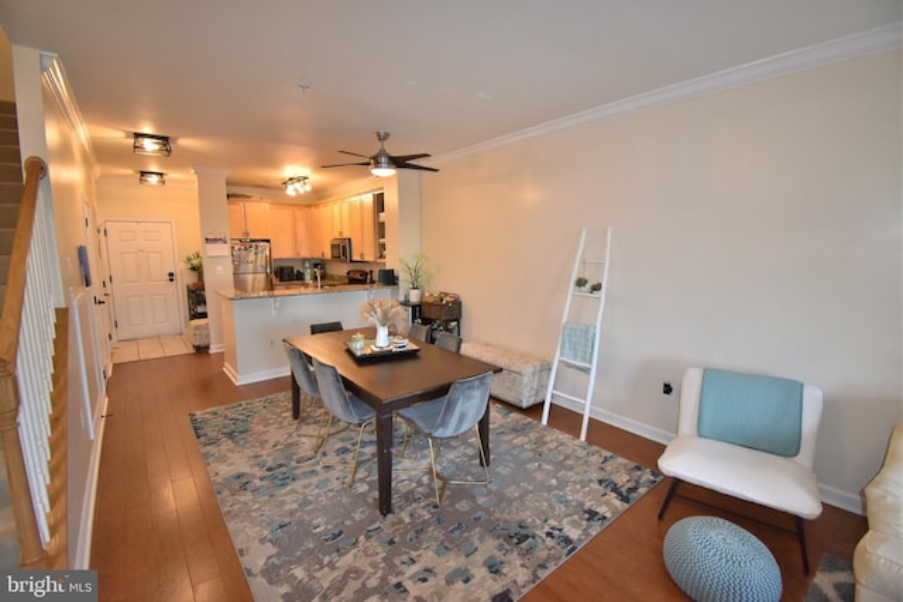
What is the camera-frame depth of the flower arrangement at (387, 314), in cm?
324.2
